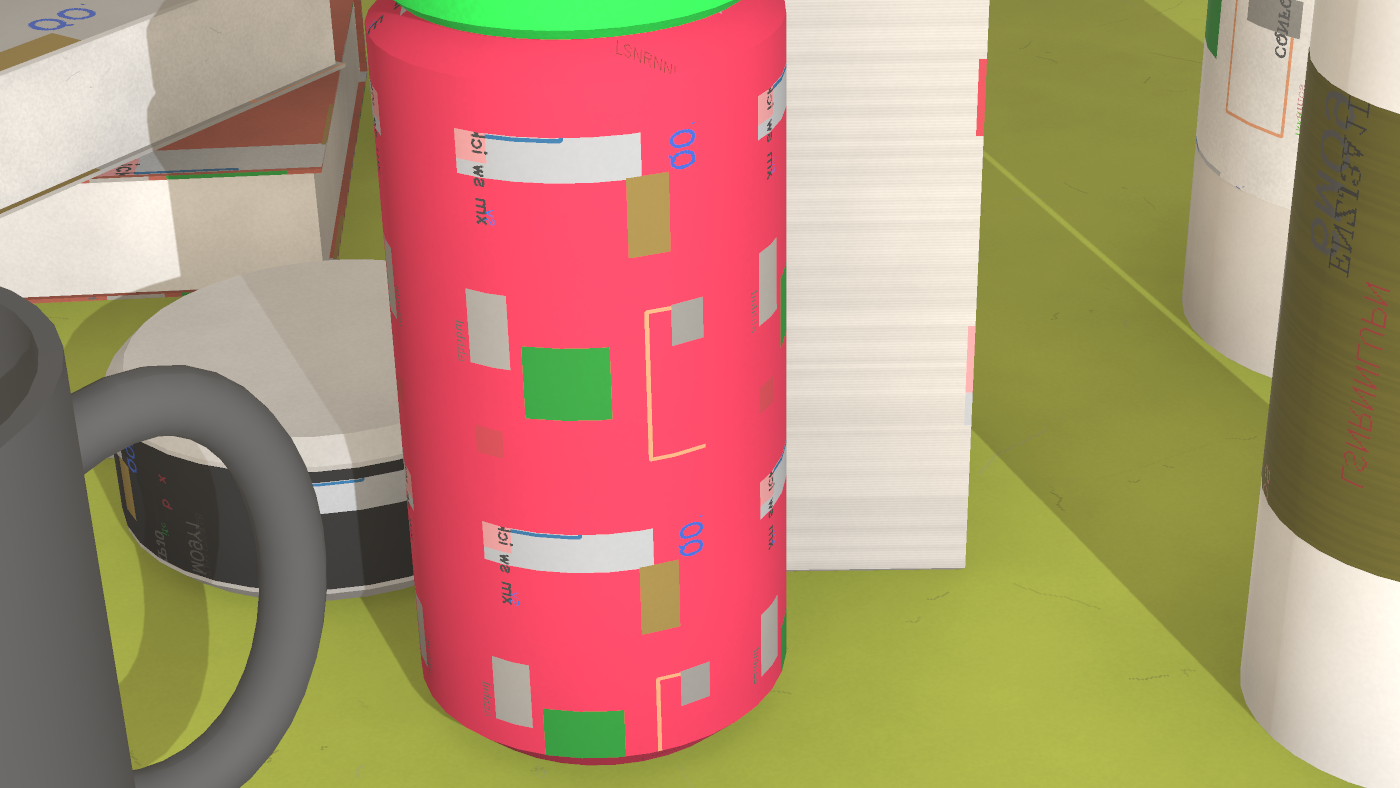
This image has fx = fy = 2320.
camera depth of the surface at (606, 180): 33 cm.
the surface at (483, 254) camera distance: 34 cm.
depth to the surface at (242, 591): 43 cm.
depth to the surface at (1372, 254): 34 cm.
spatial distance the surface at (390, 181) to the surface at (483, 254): 2 cm.
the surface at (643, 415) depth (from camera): 35 cm.
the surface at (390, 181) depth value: 35 cm.
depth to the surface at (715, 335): 35 cm.
